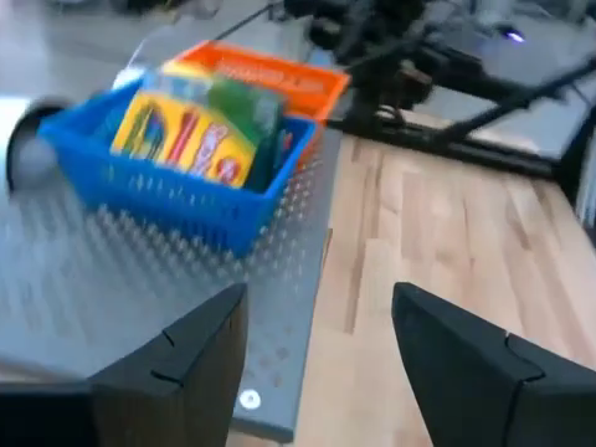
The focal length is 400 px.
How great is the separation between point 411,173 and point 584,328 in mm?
318

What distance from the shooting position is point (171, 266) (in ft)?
0.802

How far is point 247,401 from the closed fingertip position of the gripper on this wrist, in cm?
10.3

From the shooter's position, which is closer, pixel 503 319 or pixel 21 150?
pixel 21 150

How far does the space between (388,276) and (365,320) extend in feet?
0.250

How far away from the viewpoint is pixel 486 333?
2.99 inches

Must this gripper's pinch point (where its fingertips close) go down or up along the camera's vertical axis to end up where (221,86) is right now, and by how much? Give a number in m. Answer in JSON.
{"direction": "up", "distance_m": 0.115}

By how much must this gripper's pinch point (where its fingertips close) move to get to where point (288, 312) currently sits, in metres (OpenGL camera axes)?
(-0.012, -0.031, -0.121)

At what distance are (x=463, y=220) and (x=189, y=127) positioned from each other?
445mm

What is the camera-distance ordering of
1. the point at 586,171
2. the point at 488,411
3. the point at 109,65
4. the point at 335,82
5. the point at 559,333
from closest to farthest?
1. the point at 488,411
2. the point at 335,82
3. the point at 559,333
4. the point at 586,171
5. the point at 109,65

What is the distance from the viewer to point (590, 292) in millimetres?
496

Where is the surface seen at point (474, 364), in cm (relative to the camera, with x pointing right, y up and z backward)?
(3.1, -2.4, -7.0)

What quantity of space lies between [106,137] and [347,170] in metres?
0.416

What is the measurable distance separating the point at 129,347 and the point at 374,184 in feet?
1.569

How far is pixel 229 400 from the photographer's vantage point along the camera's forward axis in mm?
84

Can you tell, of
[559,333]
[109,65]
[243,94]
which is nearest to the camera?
[243,94]

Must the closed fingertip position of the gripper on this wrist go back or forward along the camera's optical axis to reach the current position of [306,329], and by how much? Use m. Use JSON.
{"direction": "forward", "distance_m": 0.114}

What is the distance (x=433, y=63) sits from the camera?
0.498 meters

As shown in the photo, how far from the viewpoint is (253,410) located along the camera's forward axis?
0.600 feet

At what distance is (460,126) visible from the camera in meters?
0.699

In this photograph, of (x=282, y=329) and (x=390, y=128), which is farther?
(x=390, y=128)

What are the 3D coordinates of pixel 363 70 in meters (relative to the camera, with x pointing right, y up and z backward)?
(0.078, 0.184, -0.487)

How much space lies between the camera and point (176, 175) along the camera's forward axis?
226 millimetres

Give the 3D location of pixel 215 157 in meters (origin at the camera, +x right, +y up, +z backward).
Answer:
(-0.053, 0.042, -0.256)

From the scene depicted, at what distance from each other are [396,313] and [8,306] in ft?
0.664

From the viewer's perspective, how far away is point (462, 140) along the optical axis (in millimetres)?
743

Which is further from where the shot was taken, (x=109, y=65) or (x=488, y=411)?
(x=109, y=65)
